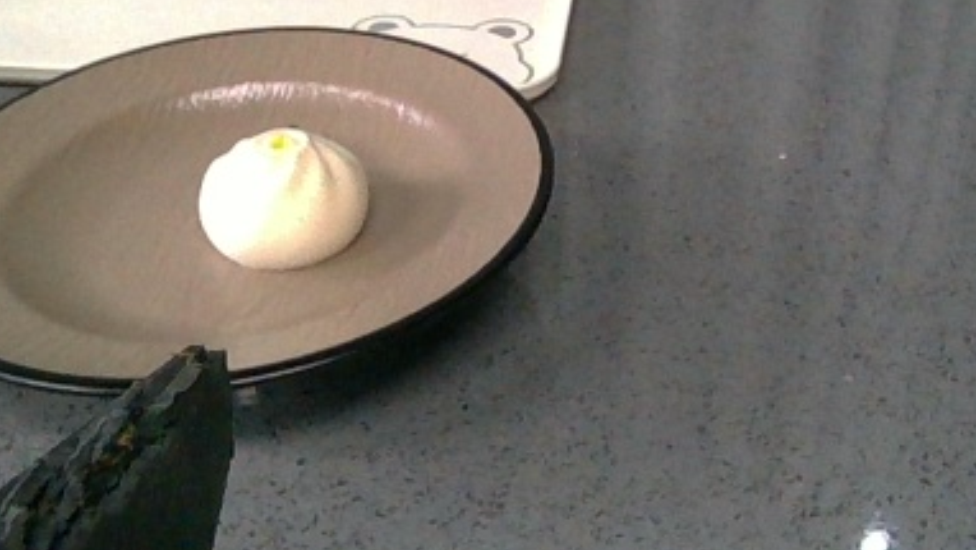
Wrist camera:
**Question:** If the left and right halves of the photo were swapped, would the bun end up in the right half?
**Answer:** yes

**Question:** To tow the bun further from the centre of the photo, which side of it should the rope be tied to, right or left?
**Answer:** left

